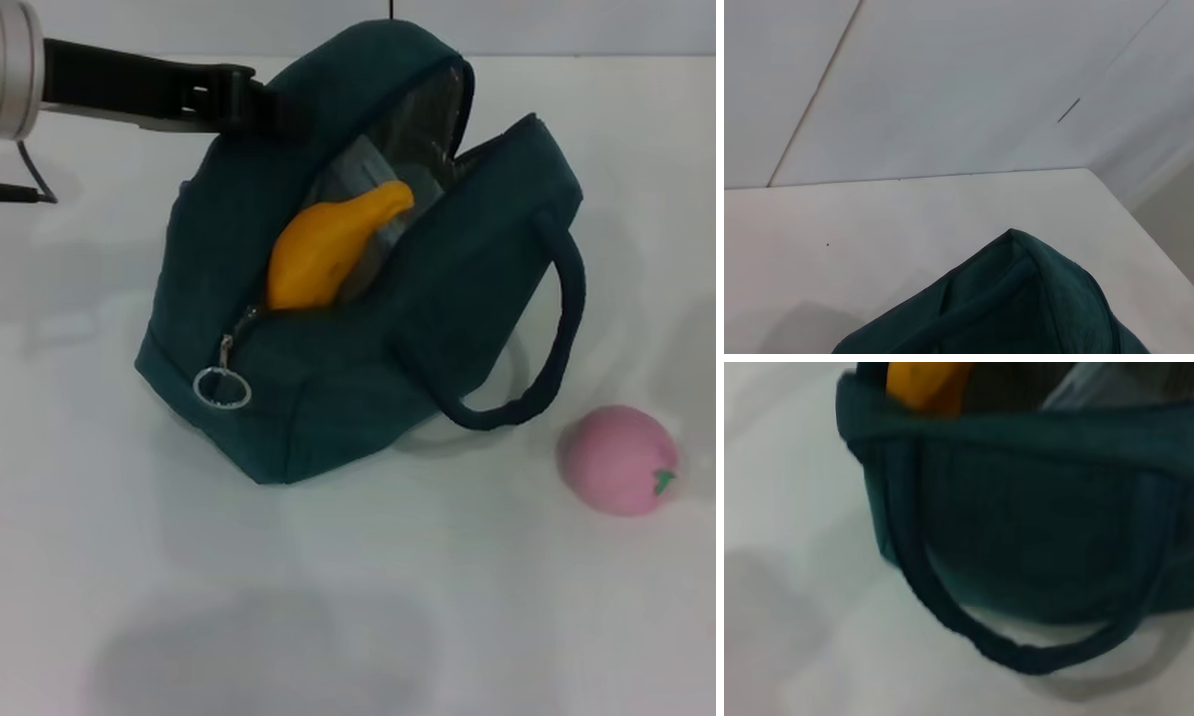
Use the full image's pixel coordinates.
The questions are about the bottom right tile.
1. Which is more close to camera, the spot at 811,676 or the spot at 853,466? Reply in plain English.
the spot at 811,676
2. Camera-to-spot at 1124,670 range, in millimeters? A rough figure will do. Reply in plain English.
I'd say 369 mm.
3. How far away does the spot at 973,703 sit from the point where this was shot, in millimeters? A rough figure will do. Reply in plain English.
The spot at 973,703 sits about 365 mm away.
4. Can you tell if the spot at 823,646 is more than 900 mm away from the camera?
No
